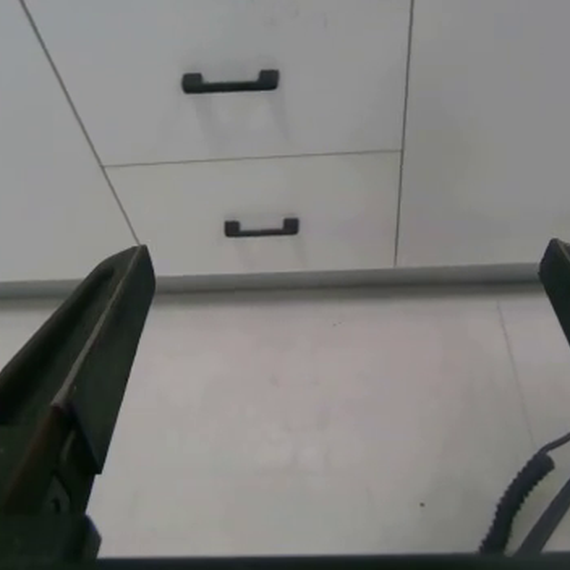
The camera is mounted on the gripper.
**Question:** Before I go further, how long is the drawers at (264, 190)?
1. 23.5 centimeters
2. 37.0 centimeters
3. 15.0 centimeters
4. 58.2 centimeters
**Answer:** 2.

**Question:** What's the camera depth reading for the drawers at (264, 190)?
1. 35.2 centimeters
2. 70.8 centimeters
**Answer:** 2.

